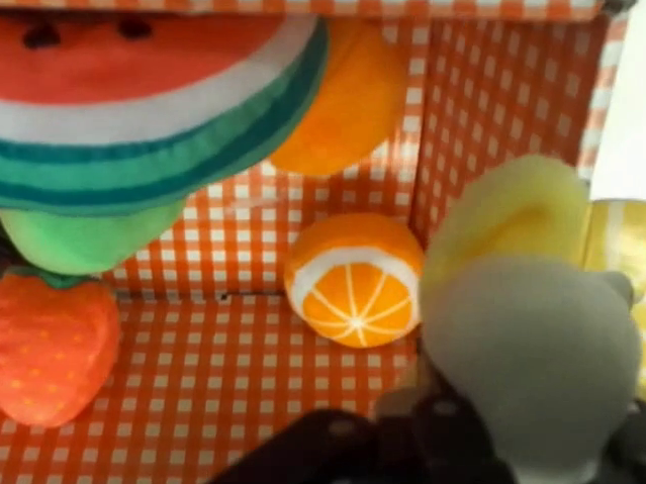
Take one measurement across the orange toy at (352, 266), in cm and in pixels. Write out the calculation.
Real size ≈ 5.2 cm
Edge pixels: (352, 213), (352, 348)
Size in the image = 348 - 213 = 135 px
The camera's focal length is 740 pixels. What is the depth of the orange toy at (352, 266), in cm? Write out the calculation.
Depth = focal length · real size / size in the image = 740 · 5.2 / 135 = 28.5 cm
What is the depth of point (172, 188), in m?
0.19
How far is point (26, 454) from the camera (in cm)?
27.2
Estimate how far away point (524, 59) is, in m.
0.21
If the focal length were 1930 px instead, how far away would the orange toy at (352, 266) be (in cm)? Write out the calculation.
Depth = focal length · real size / size in the image = 1930 · 5.2 / 135 = 74.3 cm
